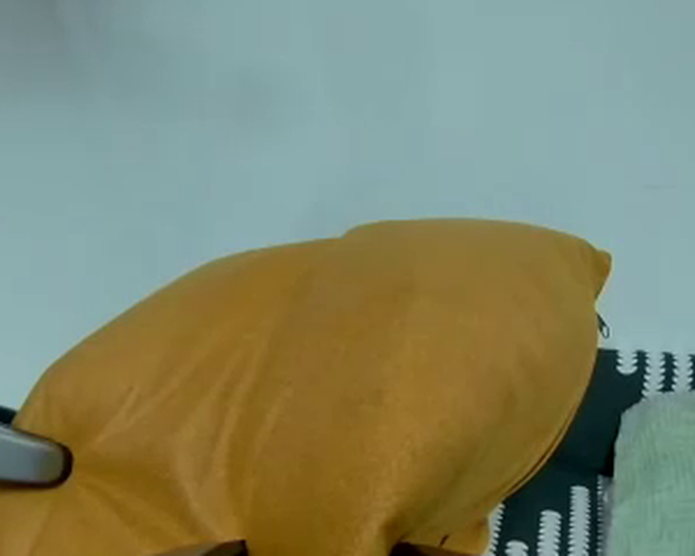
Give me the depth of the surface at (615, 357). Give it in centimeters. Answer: Around 84.6 centimeters
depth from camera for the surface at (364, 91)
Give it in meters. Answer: Around 0.998 meters
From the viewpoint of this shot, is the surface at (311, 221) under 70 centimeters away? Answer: No
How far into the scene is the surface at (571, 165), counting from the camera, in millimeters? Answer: Around 823 millimeters
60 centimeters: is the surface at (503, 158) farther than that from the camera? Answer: Yes
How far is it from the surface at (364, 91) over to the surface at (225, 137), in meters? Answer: Around 0.520 meters
